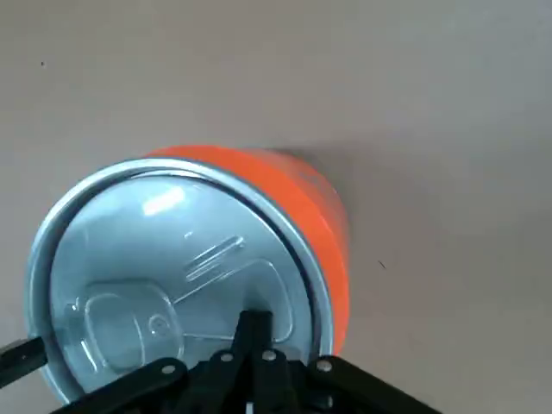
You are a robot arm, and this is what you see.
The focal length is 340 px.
Operator: Quick one: depth of pixel <512, 356>? Round it. Use a full sentence.
Robot: The range from the camera to pixel <512, 356> is 0.33 m.
Operator: the camera and pixel <201, 217> less than 0.2 m apart?
Robot: yes
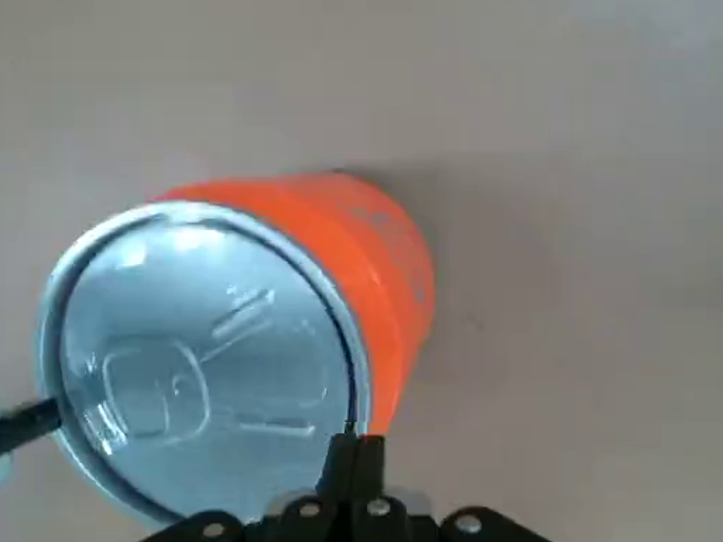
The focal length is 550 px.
Operator: Quick one: depth of pixel <579, 342>? Round it. Use a full sentence.
Robot: The range from the camera to pixel <579, 342> is 0.41 m.
Operator: the camera and pixel <636, 82> less than 0.77 m apart?
Robot: yes
